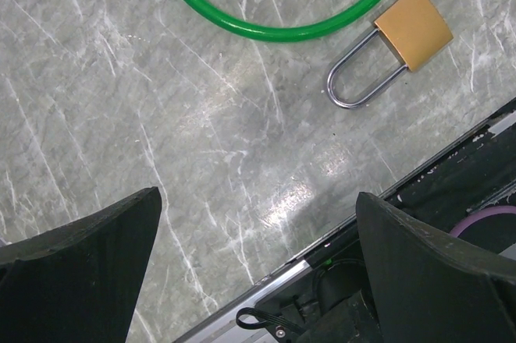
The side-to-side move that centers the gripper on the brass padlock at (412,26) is 4.8 inches to the right.
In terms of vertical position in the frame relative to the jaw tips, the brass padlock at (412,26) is further up.
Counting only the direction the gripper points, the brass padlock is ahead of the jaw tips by 7.3 inches.
